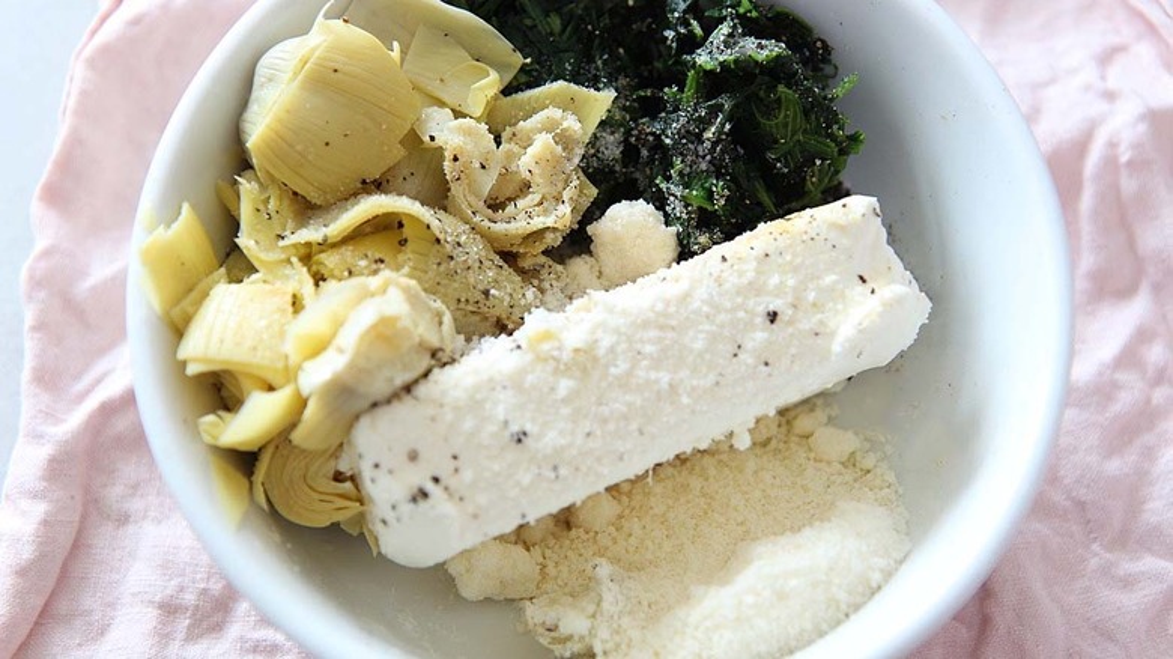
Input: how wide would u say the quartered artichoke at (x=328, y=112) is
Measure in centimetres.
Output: 3 centimetres.
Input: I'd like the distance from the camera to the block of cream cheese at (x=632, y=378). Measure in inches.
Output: 13 inches.
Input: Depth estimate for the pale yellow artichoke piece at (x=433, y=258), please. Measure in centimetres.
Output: 35 centimetres.
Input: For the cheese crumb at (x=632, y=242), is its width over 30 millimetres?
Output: No.
